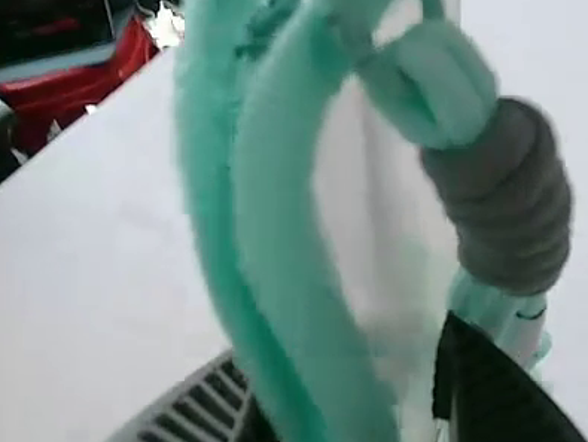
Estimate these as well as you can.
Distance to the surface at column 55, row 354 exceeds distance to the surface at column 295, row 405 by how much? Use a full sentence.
From the camera, the surface at column 55, row 354 is more distant than the surface at column 295, row 405 by 9.0 inches.

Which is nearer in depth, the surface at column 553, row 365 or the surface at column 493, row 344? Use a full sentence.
Out of the surface at column 553, row 365 and the surface at column 493, row 344, closest to the camera is the surface at column 493, row 344.

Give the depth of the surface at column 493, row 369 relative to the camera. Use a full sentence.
In this image, the depth of the surface at column 493, row 369 is roughly 4.3 inches.

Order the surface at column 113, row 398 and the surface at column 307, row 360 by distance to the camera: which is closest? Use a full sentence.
Of the surface at column 113, row 398 and the surface at column 307, row 360, the camera is closer to the surface at column 307, row 360.

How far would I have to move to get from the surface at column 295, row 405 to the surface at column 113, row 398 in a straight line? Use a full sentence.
The actual distance between the surface at column 295, row 405 and the surface at column 113, row 398 is close to 8.8 inches.

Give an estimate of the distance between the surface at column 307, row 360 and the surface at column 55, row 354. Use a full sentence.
In the real scene, the surface at column 307, row 360 and the surface at column 55, row 354 are separated by 10.4 inches, point to point.

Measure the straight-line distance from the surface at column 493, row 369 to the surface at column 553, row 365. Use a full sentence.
The 3D distance between the surface at column 493, row 369 and the surface at column 553, row 365 comes to 6.2 inches.

